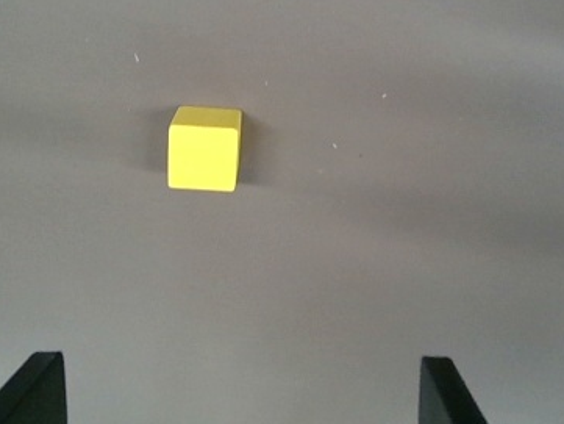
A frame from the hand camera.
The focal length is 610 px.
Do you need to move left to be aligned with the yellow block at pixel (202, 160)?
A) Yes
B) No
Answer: A
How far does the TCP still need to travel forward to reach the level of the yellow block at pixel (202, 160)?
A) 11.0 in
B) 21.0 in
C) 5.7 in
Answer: A
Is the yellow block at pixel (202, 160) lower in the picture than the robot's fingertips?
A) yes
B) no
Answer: B
